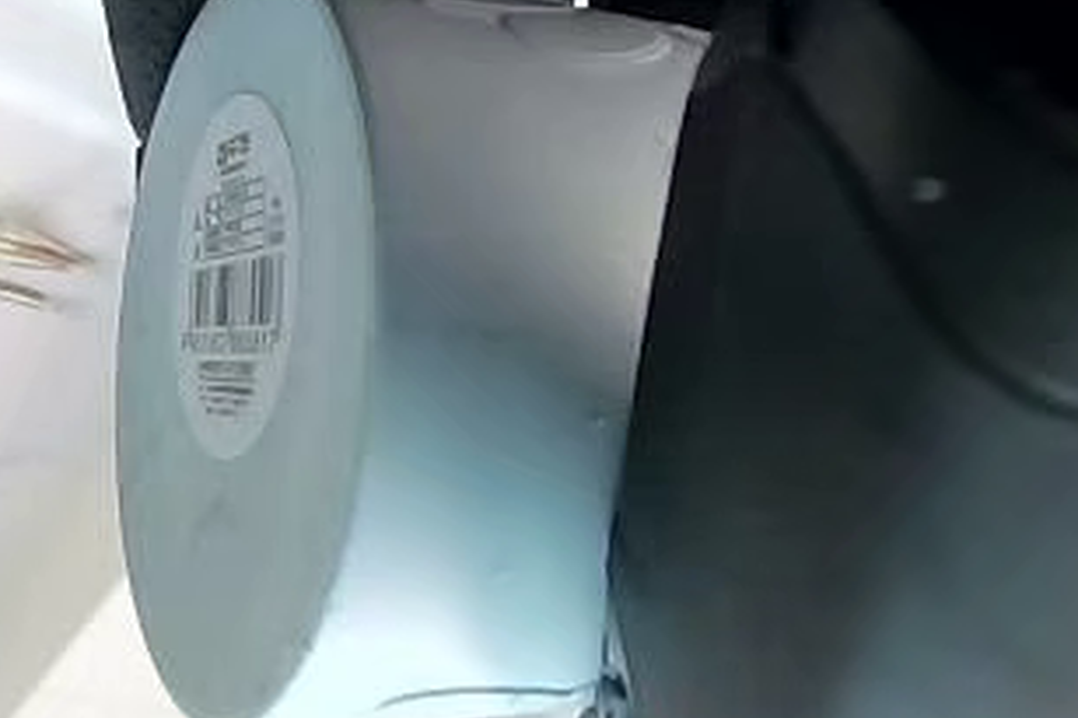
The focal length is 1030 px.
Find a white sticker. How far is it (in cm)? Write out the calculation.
Location: (239, 211)
Edges: (239, 96), (239, 453)
Apparent size = 453 - 96 = 357 px
True size ≈ 3.0 cm
Depth = focal length · true size / apparent size = 1030 · 3.0 / 357 = 8.7 cm
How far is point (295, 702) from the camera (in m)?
0.07
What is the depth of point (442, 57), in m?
0.08
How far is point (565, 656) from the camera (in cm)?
7.2
